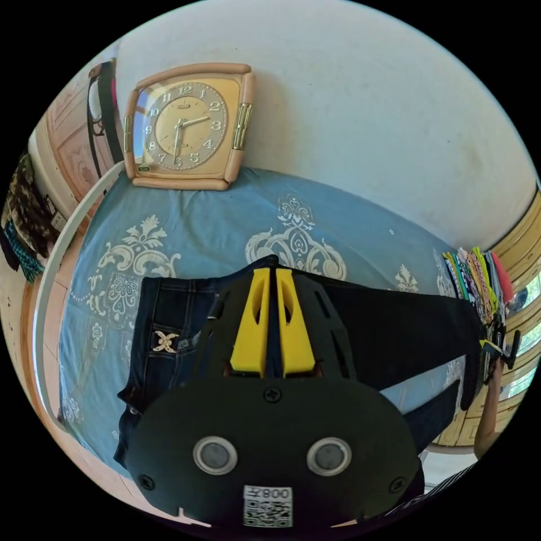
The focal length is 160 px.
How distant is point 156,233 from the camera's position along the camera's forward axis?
0.926 ft

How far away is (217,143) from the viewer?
0.288m

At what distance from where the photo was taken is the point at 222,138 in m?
0.280

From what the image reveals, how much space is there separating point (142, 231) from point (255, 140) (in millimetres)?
378

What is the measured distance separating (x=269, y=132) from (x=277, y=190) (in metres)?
0.173

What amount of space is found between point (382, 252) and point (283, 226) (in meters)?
0.288

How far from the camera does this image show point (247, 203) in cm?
35.4

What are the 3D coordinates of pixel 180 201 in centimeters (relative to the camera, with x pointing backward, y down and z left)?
(-32.6, -17.8, 22.5)

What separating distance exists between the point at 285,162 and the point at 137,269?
47.4 centimetres

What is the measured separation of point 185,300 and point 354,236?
1.353 ft

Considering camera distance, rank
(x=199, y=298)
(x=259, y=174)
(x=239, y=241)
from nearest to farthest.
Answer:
(x=199, y=298) → (x=239, y=241) → (x=259, y=174)

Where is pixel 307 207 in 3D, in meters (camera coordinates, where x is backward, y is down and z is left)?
(-0.387, -0.174, -0.094)

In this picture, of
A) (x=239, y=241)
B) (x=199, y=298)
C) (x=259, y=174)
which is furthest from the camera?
(x=259, y=174)

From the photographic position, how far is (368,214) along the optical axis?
0.433 metres

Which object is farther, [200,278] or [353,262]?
[353,262]

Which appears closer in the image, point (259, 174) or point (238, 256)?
point (238, 256)

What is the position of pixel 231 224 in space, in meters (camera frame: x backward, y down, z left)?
(-0.323, -0.108, 0.087)

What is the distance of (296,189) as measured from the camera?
410mm

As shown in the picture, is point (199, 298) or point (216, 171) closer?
point (199, 298)

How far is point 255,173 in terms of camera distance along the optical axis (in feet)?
1.338

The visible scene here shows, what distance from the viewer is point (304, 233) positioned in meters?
0.350

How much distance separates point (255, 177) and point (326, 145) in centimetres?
22.7

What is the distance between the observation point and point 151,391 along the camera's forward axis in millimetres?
159
